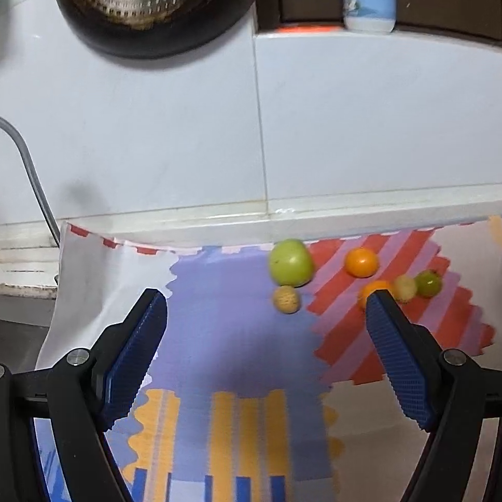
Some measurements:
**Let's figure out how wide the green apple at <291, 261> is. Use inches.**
1.7

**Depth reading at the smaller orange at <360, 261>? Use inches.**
12.5

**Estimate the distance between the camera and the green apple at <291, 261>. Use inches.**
12.0

